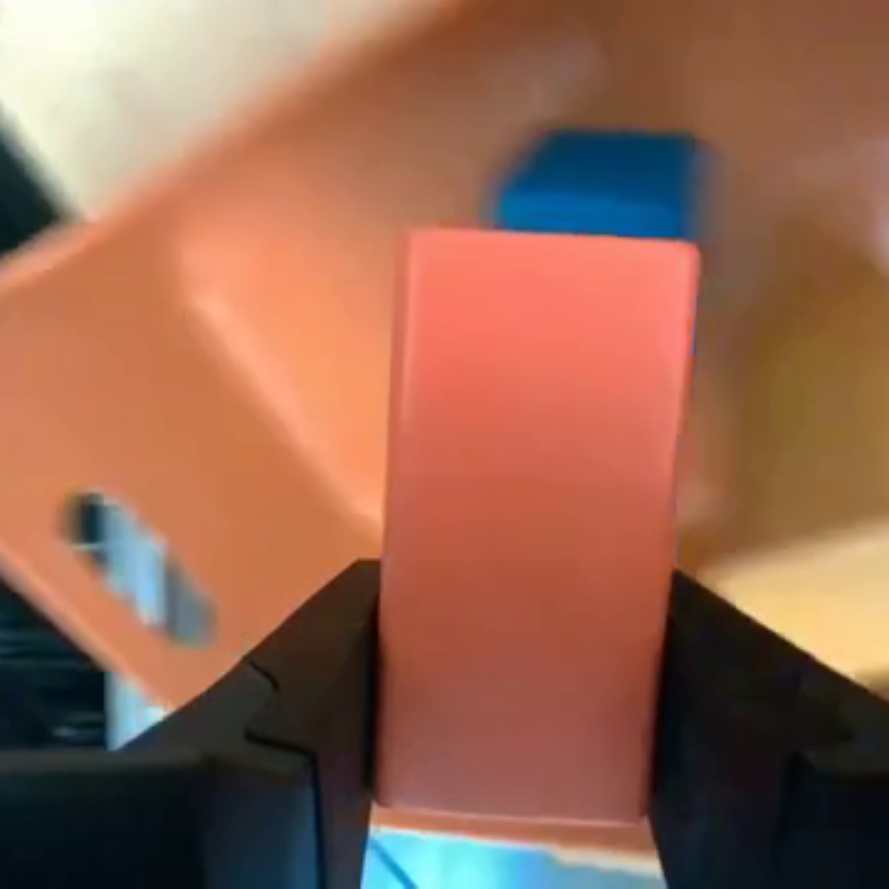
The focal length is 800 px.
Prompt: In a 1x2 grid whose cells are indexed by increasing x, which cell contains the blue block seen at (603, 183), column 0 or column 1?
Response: column 1

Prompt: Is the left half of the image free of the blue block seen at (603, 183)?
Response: yes

